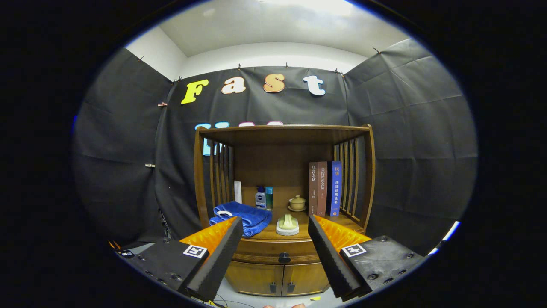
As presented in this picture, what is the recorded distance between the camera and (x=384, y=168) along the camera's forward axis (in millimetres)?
745

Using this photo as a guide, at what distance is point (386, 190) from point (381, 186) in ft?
0.196

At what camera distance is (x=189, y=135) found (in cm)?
100.5

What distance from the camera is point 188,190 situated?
98.2cm

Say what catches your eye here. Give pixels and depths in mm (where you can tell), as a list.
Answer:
- saucer (297, 209): 598 mm
- blue folded towel (243, 218)
- pale bar (287, 224): 395 mm

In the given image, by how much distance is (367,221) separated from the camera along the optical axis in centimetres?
34.0

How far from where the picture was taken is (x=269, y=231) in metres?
0.414

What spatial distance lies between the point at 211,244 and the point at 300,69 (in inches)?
62.03

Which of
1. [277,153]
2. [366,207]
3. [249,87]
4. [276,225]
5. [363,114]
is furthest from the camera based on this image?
[249,87]

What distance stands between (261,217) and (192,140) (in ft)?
3.125

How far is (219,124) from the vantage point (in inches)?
40.36

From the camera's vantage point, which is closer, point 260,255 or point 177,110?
point 260,255

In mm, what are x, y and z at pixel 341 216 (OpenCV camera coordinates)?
(271, 271, 498)

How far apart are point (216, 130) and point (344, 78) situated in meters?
1.490

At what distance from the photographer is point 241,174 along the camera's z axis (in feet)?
2.305

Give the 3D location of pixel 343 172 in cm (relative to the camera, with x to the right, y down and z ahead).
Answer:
(30.6, 6.7, 58.8)

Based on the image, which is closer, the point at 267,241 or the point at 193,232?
the point at 267,241

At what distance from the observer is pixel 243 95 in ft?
3.490
